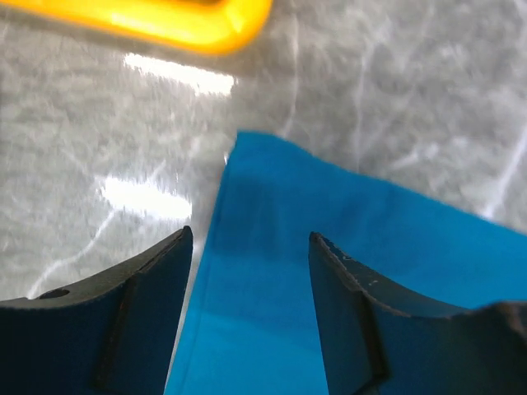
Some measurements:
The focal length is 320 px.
Estimate the distance between the fingertips and the teal cloth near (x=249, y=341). Report lengths in centimetres.
8.6
